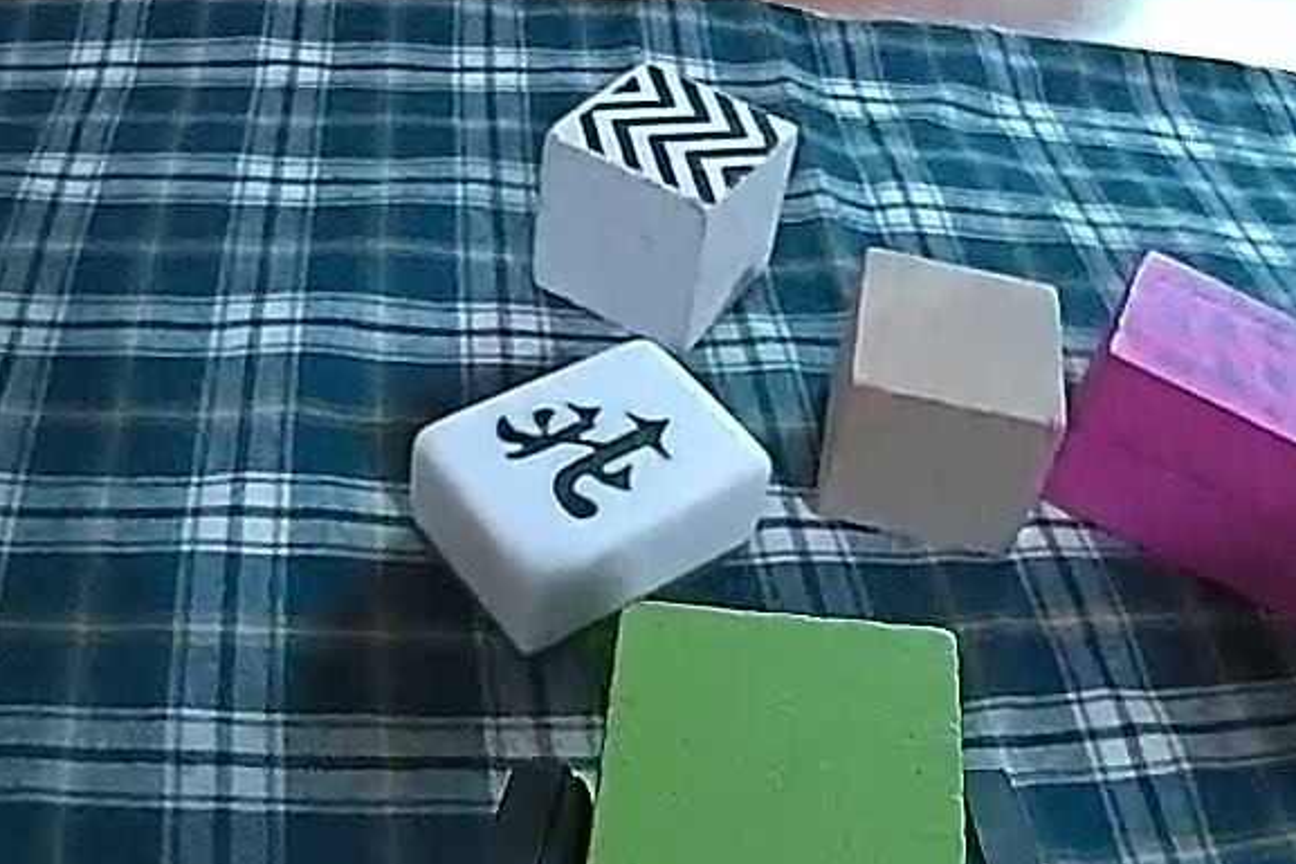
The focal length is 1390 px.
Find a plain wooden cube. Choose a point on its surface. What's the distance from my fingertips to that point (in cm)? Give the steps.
Where the fingertips would meet: pixel (750, 806), depth ≈ 13.1 cm
Plain wooden cube: pixel (942, 418), depth ≈ 18.4 cm
Ahead = object depth − fingertip depth = 18.4 − 13.1 = 5.3 cm
Right of the fingertips ≈ 2.6 cm
Down from the fingertips ≈ -3.8 cm
Total distance = √(ahead² + right² + down²) = √(5.3² + 2.6² + (-3.8)²) = 7.0 cm
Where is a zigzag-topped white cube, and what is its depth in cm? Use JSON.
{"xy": [665, 176], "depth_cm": 20.3}
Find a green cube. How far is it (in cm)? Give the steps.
Pixel: (778, 764)
Opposite edges: (597, 817), (964, 849)
Size in the image = √((964 − 597)² + (849 − 817)²) = 368 px
Real size ≈ 2.9 cm
Distance = focal length × real size / size in the image = 1390 × 2.9 / 368 = 11.0 cm
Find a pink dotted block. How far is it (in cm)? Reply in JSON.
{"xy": [1265, 458], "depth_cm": 19.0}
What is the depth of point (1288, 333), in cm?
20.5
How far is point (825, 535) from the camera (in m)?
0.199
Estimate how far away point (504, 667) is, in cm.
17.2
